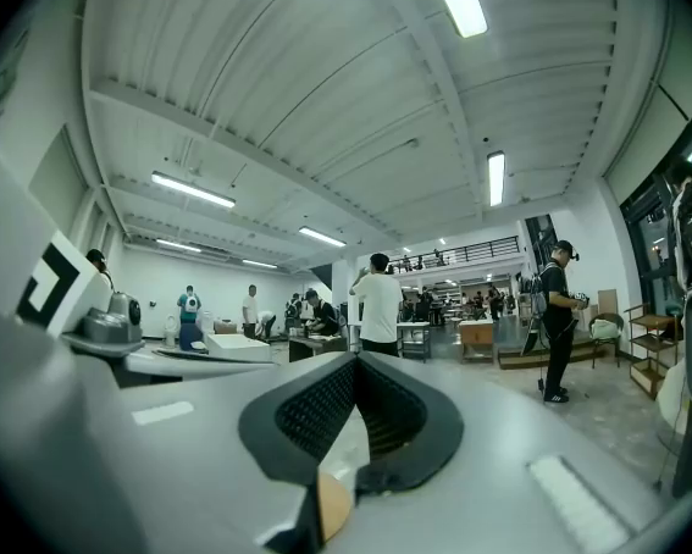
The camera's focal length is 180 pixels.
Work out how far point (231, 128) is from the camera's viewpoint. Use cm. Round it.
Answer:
137 centimetres
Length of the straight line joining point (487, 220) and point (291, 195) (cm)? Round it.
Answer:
367 centimetres
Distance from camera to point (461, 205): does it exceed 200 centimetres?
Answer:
Yes
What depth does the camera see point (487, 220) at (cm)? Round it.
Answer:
294 centimetres
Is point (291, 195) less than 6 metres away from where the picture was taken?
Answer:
Yes
